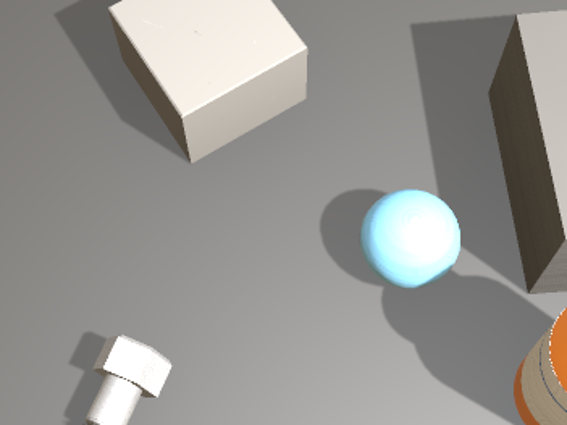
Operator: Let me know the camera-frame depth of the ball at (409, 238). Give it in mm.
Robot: 393 mm
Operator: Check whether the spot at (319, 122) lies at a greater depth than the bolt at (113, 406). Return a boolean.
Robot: true
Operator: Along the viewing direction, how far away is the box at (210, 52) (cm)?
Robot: 41.9 cm
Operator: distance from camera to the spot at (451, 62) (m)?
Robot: 0.468 m
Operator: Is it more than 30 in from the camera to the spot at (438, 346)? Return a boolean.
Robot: false
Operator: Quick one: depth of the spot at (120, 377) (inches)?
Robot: 15.3 in
